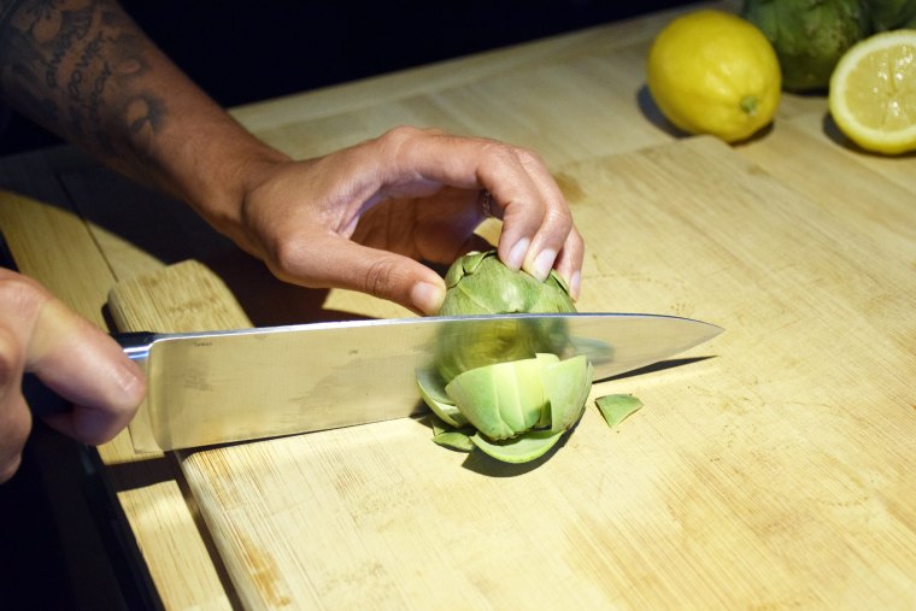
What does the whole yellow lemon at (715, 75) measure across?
about 2 inches
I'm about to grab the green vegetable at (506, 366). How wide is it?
about 2 inches
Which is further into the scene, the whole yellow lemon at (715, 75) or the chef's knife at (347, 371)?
the whole yellow lemon
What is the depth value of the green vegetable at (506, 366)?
about 22 inches
